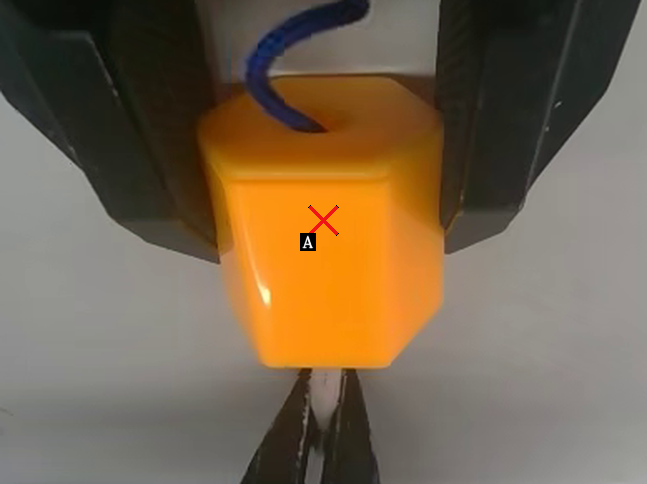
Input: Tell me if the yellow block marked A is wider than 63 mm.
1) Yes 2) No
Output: 2
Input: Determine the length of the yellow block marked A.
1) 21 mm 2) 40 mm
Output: 2
